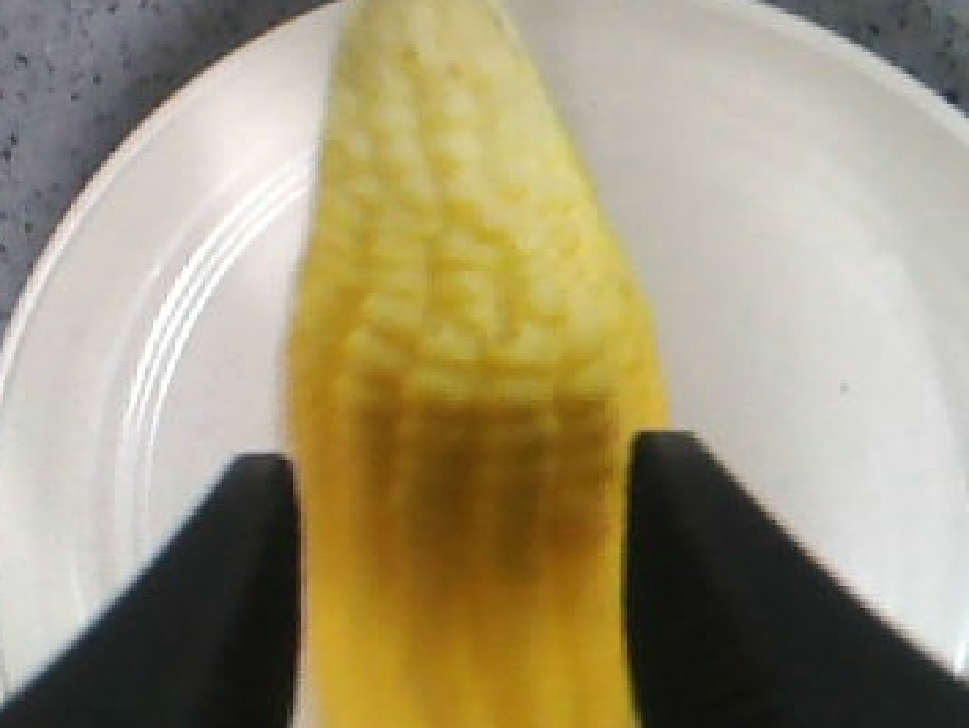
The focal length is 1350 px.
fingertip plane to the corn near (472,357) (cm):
1.7
